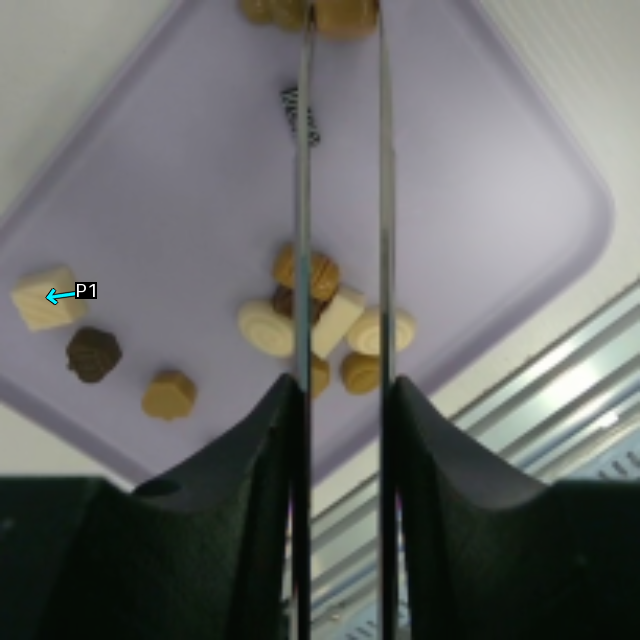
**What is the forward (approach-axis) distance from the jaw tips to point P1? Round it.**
Around 0.09 metres to go.

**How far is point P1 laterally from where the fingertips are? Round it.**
Around 0.15 metres left.

